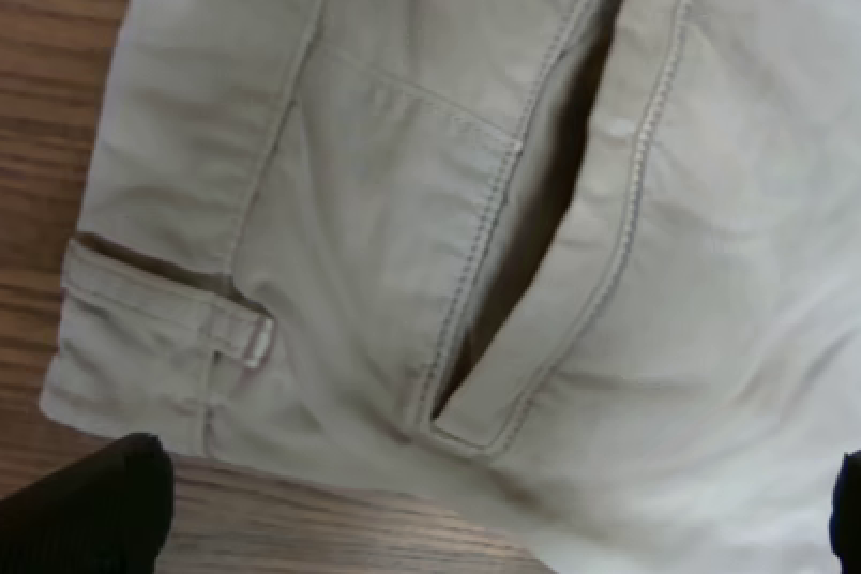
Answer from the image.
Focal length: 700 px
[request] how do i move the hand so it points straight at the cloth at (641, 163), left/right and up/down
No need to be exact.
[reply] right: 4 centimeters, then up: 0 centimeters
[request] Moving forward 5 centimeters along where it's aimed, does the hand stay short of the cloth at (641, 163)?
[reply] yes
